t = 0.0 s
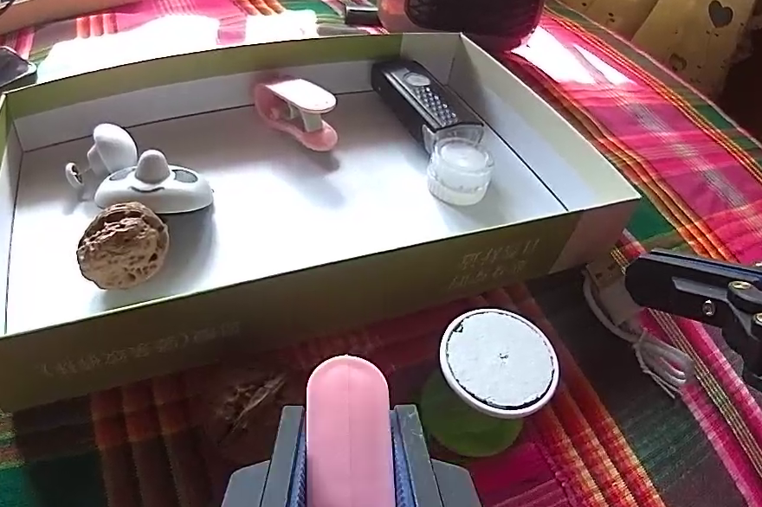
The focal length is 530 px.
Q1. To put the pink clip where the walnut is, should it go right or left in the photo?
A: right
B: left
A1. B

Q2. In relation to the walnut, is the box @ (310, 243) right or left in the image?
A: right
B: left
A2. A

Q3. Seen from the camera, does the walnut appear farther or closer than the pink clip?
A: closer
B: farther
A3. A

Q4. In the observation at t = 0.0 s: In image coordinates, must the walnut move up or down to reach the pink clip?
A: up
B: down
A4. A

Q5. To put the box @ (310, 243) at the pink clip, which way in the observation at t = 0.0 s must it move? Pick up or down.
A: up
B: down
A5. A

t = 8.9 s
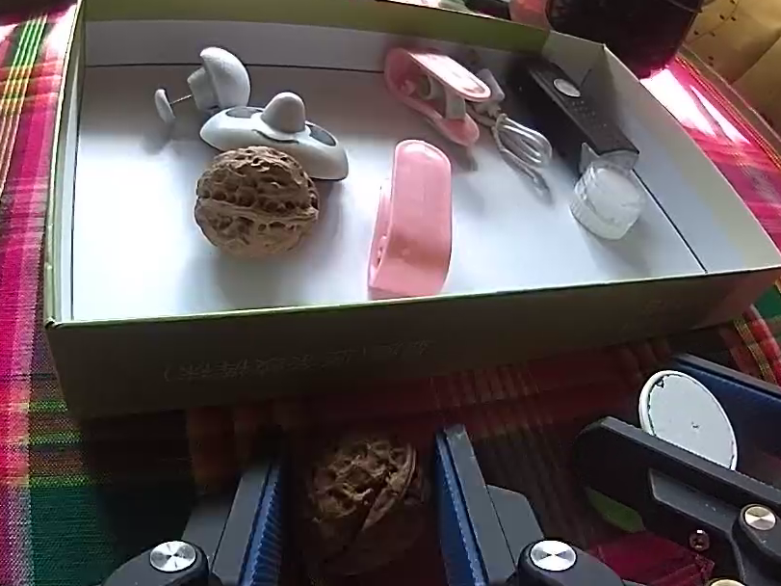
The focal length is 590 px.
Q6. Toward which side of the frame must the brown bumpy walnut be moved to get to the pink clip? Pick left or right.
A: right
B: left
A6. A

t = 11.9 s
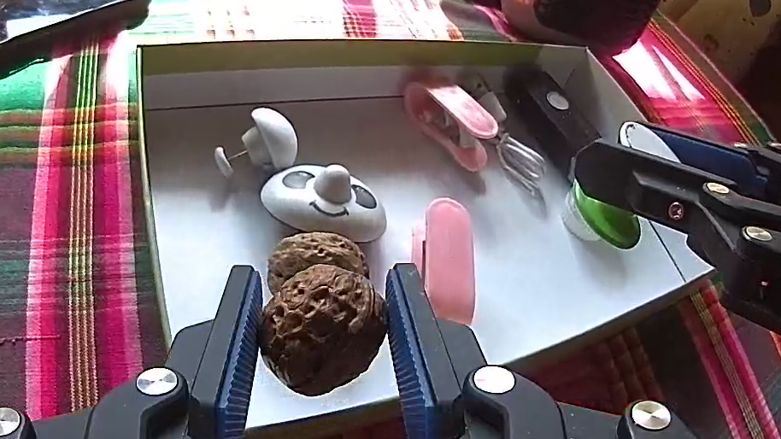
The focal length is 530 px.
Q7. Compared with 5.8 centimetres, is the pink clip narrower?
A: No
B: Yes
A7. B

